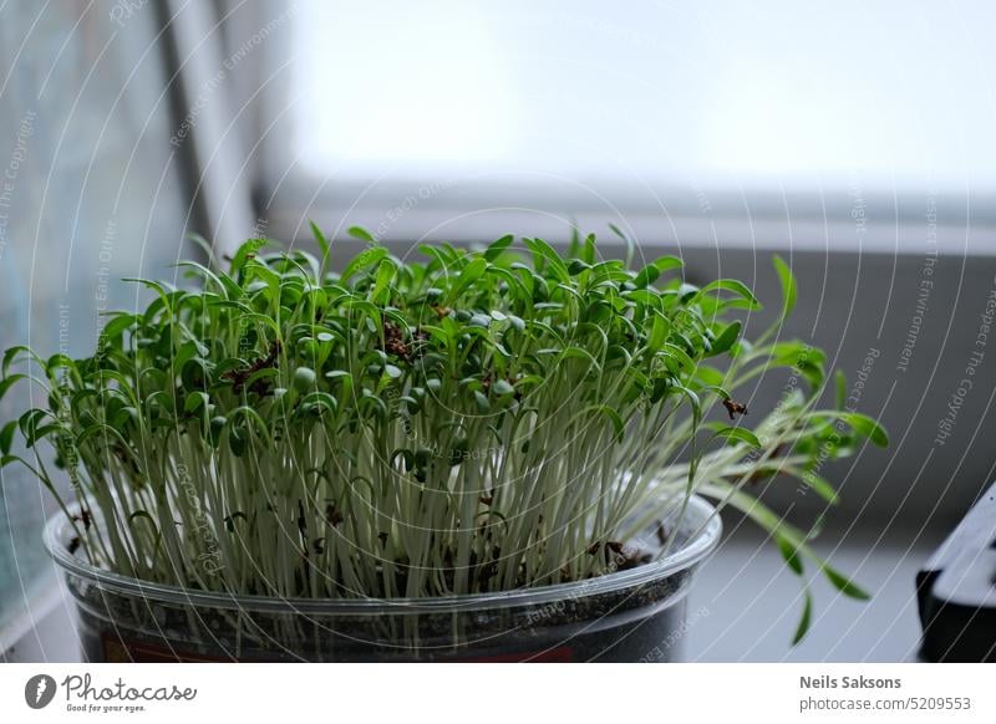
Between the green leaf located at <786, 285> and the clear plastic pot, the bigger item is the clear plastic pot.
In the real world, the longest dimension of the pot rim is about 4 in.
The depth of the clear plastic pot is 10 in.
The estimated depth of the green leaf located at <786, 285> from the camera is 12 in.
